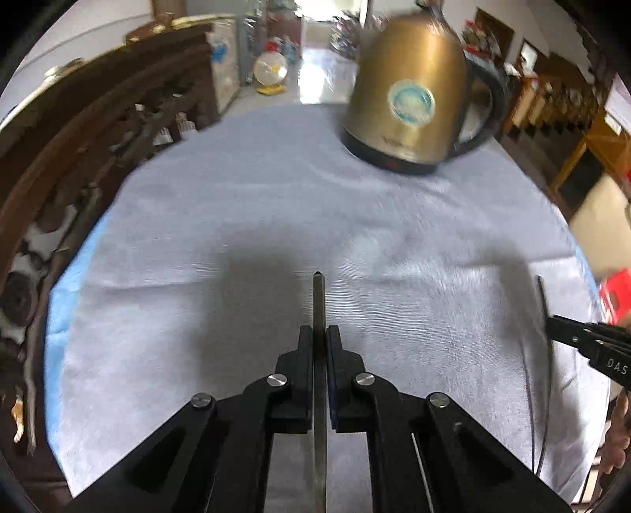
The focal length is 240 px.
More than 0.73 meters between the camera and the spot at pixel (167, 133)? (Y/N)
N

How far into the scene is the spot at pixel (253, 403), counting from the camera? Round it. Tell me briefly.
Around 0.07 meters.

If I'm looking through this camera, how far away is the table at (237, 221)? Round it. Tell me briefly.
Depth: 0.24 meters.

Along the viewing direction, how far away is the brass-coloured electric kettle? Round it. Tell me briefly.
0.21 meters or so.

